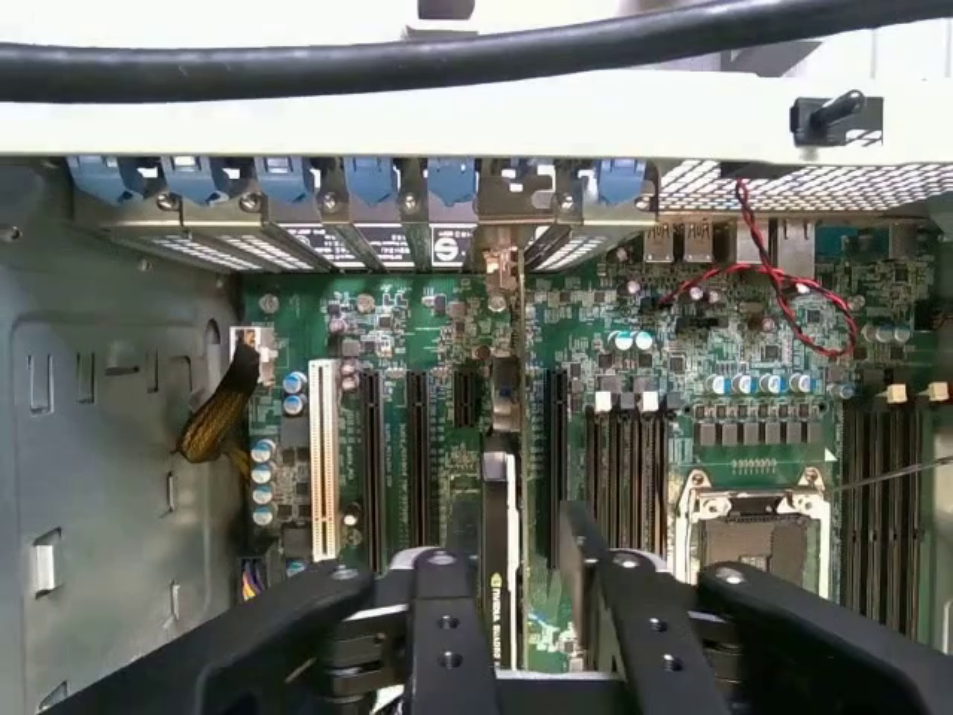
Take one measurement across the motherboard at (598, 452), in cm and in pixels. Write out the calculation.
Real size ≈ 31.6 cm
Endpoints: (250, 474), (929, 432)
Apparent size = √((929 − 250)² + (474 − 432)²) = 680 px
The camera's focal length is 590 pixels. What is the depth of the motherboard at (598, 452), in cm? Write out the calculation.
Depth = focal length × real size ÷ apparent size = 590 × 31.6 ÷ 680 = 27.4 cm
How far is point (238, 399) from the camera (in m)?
0.194
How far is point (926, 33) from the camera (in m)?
0.295
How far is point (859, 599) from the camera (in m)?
0.279
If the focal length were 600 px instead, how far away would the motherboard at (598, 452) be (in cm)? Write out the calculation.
Depth = focal length × real size ÷ apparent size = 600 × 31.6 ÷ 680 = 27.9 cm
